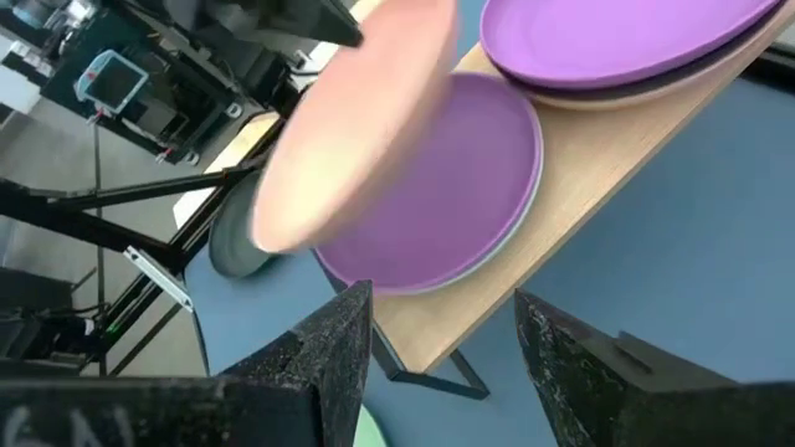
What is the two-direction offset between the gripper axis and the purple plate at (569, 44)? A rough figure will do. Answer in a sentence. -> The lateral and vertical move bringing the gripper in line with the purple plate at (569, 44) is 5 inches to the right and 3 inches up.
Which way is the pink plate at (345, 144), left or right of the gripper jaws? Answer in a sentence. -> With respect to the fingers, the pink plate at (345, 144) is located on the left.
Along the gripper's pointing direction, would the purple plate at (569, 44) lie beyond a 20 inches advance? Answer yes or no. -> no
What is the remaining forward travel for the fingers to reach the pink plate at (345, 144)? A rough figure will do. Answer in a sentence. -> Measured along the approach axis, the fingertips are short of the pink plate at (345, 144) by 7 inches.
